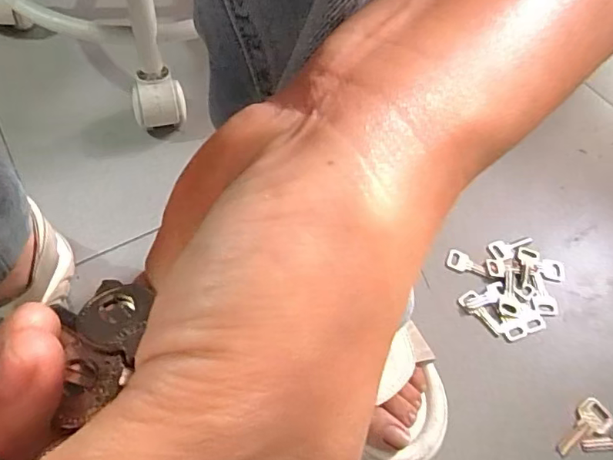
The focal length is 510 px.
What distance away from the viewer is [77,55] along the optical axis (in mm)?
555

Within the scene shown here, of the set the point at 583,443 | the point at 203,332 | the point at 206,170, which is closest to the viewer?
the point at 203,332

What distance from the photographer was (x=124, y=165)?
479mm

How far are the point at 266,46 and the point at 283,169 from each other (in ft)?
0.426

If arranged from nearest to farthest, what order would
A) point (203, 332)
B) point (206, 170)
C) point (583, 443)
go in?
1. point (203, 332)
2. point (206, 170)
3. point (583, 443)

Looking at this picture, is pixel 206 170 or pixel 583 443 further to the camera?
pixel 583 443

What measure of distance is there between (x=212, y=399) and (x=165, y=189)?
415 mm

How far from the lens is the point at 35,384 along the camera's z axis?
0.294ft

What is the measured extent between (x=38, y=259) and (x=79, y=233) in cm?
11.2

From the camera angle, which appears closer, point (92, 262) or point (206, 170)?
point (206, 170)

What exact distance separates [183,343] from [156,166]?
43.1cm

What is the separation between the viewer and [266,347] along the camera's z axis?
0.077 meters

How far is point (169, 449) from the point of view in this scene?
7.3 cm

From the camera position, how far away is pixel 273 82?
8.57 inches

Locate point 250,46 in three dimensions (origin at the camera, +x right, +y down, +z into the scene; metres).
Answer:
(-0.023, -0.074, 0.203)

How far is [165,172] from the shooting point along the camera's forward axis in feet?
1.569

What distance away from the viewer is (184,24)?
17.62 inches

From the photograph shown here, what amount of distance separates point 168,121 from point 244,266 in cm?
43.4

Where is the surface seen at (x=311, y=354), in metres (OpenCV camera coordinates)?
(0.000, 0.019, 0.080)

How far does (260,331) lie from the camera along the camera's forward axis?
0.251 feet

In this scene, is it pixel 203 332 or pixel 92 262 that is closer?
pixel 203 332

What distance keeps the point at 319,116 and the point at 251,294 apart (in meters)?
0.037

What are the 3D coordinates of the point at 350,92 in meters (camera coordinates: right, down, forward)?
(0.008, -0.026, 0.095)
